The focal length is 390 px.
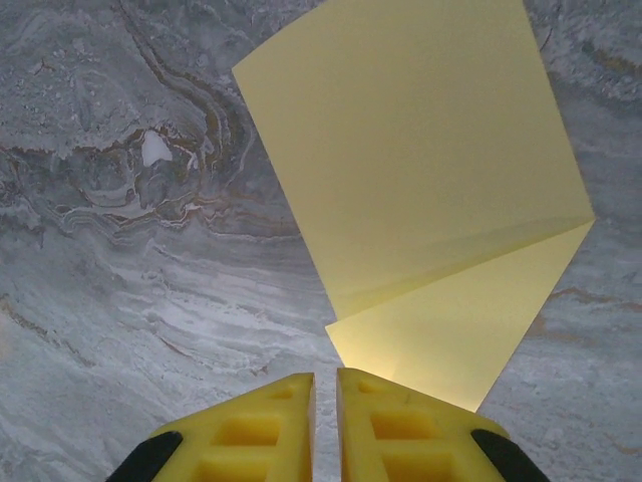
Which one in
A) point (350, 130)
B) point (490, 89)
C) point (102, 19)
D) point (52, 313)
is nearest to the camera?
point (490, 89)

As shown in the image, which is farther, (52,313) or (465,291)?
(52,313)

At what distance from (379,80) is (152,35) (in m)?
0.120

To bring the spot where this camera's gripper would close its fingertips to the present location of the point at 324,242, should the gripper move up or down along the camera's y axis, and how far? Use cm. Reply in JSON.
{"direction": "up", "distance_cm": 3.5}

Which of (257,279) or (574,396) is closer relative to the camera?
(574,396)

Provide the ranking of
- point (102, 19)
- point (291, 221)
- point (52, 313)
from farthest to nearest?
1. point (52, 313)
2. point (102, 19)
3. point (291, 221)

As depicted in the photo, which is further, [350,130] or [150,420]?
[150,420]

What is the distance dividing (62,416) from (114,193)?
200mm

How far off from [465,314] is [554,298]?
0.030 meters

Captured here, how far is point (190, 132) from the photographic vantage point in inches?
7.54

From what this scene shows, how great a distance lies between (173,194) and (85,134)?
0.074 meters

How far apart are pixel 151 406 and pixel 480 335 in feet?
0.689

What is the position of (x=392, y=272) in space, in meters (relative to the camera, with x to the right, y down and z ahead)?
(0.028, 0.012, 0.157)

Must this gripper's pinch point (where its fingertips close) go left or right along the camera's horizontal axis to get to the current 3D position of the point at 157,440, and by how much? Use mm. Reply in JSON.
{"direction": "left", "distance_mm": 28}

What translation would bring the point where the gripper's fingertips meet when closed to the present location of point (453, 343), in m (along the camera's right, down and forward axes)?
(0.050, 0.004, 0.057)

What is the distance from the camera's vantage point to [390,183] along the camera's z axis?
0.152 m

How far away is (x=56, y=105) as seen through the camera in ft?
0.763

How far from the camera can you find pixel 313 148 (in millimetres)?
164

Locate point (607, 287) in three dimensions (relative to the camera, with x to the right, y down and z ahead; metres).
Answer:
(0.094, 0.015, 0.128)

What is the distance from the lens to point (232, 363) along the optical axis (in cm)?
21.0

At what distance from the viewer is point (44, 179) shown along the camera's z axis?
0.827 ft

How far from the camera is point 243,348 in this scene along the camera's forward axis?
0.205 metres

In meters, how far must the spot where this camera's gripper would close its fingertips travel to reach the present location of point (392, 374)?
0.075

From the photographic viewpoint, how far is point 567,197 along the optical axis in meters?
0.128

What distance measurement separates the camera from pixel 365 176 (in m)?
0.156

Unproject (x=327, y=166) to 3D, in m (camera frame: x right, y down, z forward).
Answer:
(0.002, -0.031, 0.163)

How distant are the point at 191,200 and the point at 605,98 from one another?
0.575 ft
